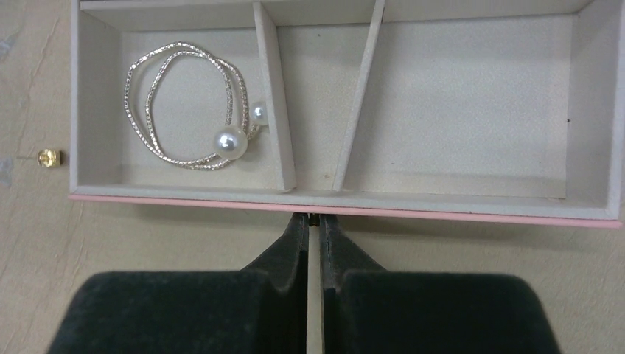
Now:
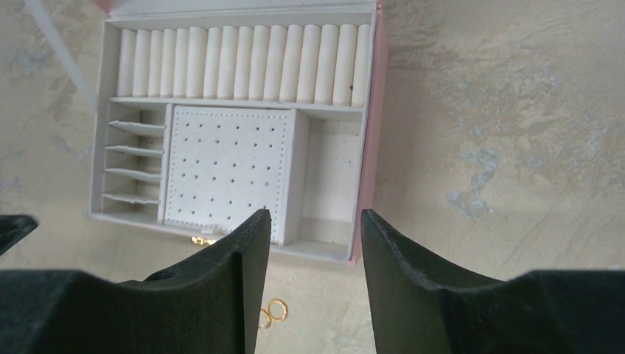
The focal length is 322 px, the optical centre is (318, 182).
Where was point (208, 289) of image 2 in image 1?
on the gripper
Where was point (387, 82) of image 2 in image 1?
out of view
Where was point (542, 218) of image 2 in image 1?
out of view
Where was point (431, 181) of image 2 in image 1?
out of view
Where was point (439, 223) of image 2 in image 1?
out of view
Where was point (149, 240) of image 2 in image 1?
[140, 229]
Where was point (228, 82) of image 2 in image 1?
out of view
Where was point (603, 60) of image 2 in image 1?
out of view
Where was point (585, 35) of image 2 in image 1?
out of view
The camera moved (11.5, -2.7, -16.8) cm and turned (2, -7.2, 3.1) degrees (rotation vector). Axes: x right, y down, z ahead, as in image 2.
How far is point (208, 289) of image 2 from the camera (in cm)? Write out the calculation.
Match in image 1: it moves with the camera, so can't triangulate
Estimated depth ≈ 6.5 cm
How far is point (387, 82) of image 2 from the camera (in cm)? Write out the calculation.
Match in image 1: out of view, so can't triangulate
Estimated depth ≈ 28.2 cm
